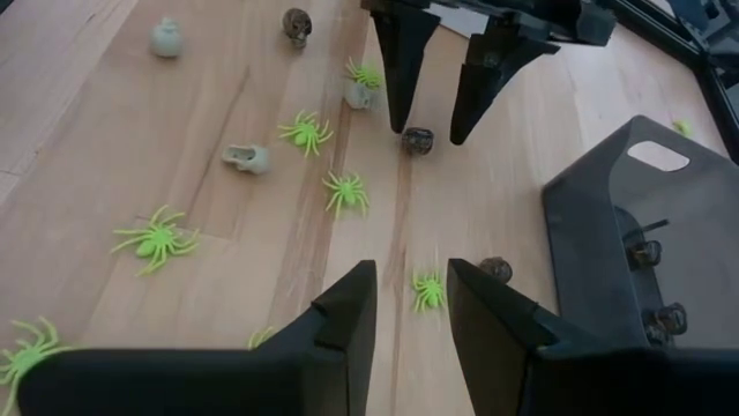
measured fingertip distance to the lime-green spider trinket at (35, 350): 5.7 in.
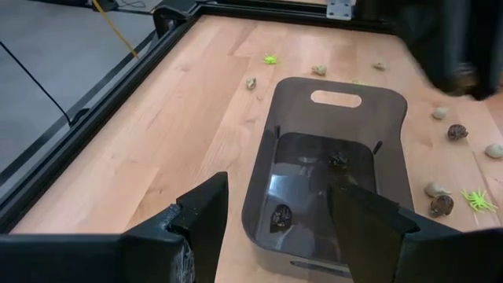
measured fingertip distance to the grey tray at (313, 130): 9.4 in.
